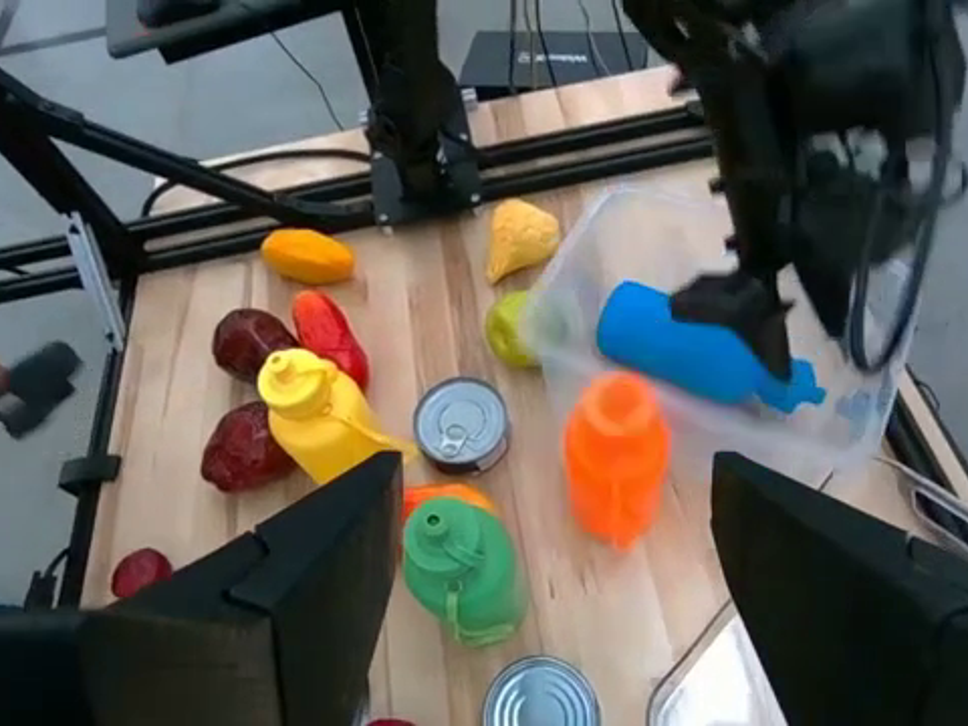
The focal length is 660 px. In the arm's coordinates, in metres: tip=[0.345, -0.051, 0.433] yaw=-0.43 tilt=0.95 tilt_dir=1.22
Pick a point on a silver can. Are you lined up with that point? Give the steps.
Silver can: pixel (541, 694)
Spot straight below the gripper: (577, 723)
Offset right in the picture ≈ -0.024 m
Offset up in the picture ≈ 0.016 m
Picture right, in the arm's axes = (cos(yaw), sin(yaw)) = (cos(-0.43), sin(-0.43)) = (0.909, -0.417)
Picture up, in the arm's axes = (-sin(yaw), cos(yaw)) = (0.417, 0.909)
Move = offset right · picture right + offset up · picture up = -0.024 · (0.909, -0.417) + 0.016 · (0.417, 0.909) = (-0.015, 0.025) m
Target = tip + move = (0.345, -0.051) + (-0.015, 0.025) = (0.330, -0.026) m
Distance to move = √((-0.015)² + 0.025²) = 0.029 m
Lined up (within 0.02 m)? 0.029 ≥ 0.02, so no
